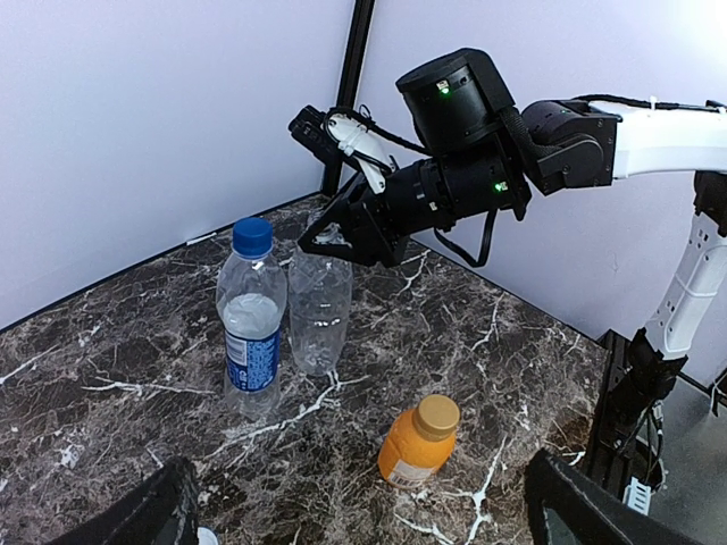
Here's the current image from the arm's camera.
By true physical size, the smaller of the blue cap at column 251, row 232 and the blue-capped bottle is the blue cap.
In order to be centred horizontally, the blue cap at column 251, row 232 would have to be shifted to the right.
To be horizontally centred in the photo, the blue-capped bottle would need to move right.
